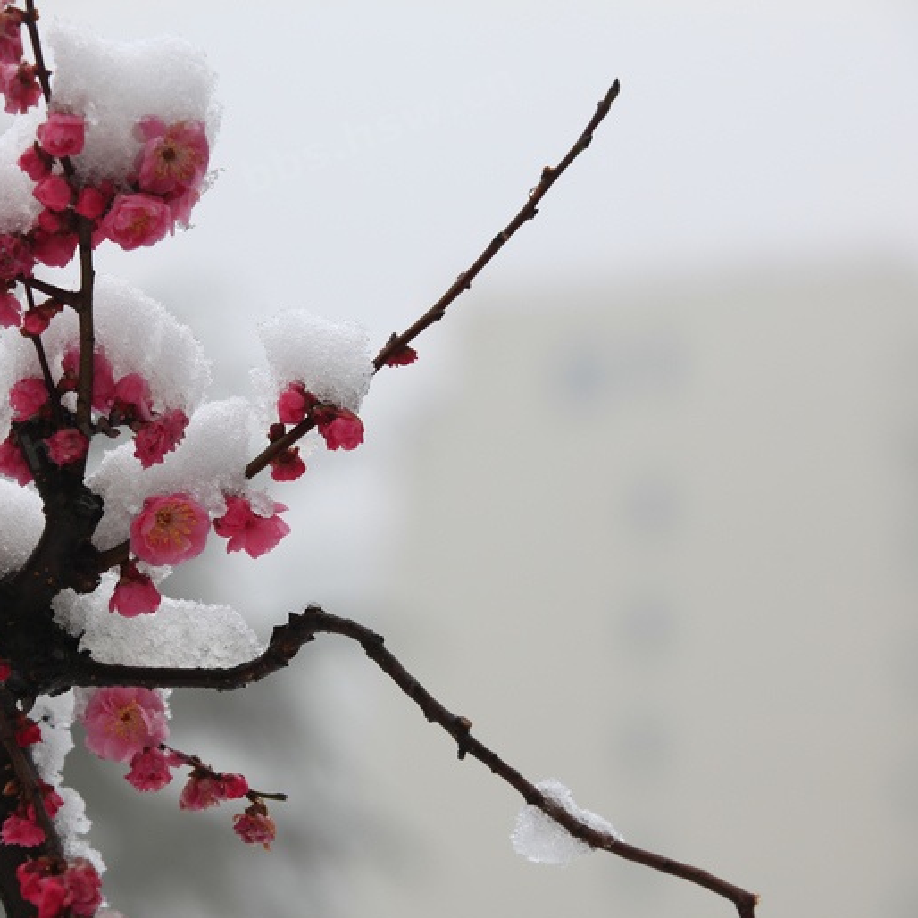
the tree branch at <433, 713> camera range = 46 centimeters
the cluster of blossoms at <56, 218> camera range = 45 centimeters
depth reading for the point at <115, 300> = 49 centimeters
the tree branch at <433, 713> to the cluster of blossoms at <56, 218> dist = 17 centimeters
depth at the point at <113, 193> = 44 centimeters
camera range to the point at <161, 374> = 48 centimeters
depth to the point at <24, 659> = 50 centimeters
